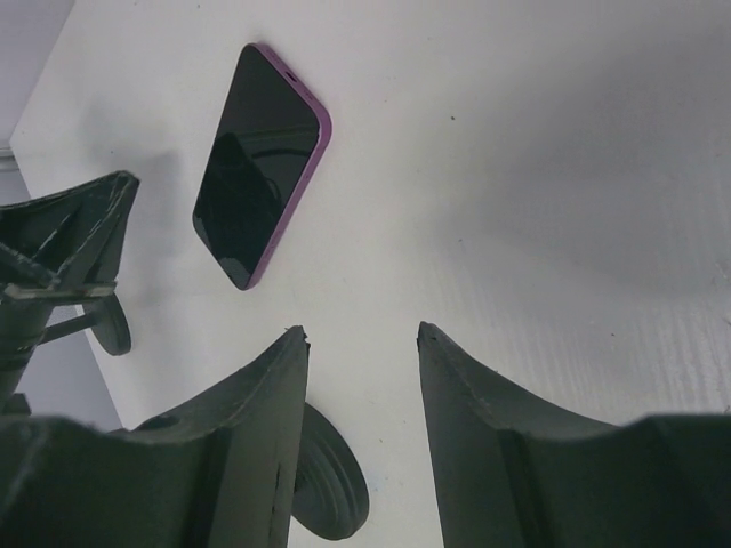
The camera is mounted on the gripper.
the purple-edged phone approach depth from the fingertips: 13 centimetres
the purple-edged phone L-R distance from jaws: 5 centimetres left
